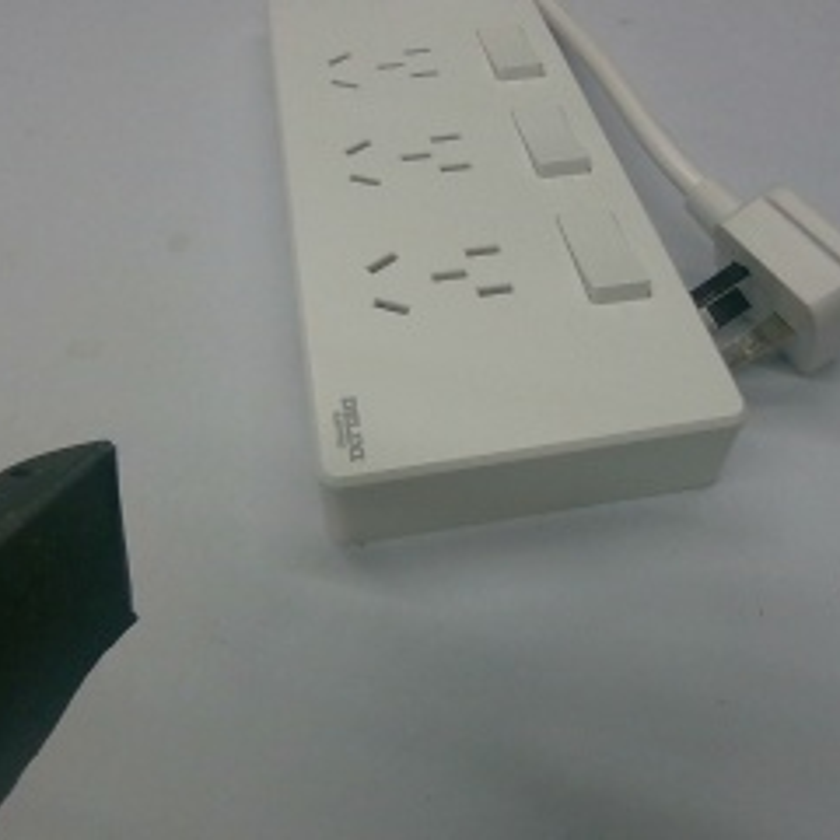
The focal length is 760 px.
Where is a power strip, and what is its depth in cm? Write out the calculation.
Location: (481, 264)
Endpoints: (298, 273), (648, 220)
Span in the image = sqrt((648 - 298)^2 + (273 - 220)^2) = 354 px
True span ≈ 8.3 cm
Distance from the camera = focal length * true span / span in the image = 760 * 8.3 / 354 = 17.8 cm
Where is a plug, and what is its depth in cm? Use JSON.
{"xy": [792, 278], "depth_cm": 16.2}
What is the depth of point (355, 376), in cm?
15.7
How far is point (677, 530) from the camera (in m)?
0.163
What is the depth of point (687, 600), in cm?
15.3
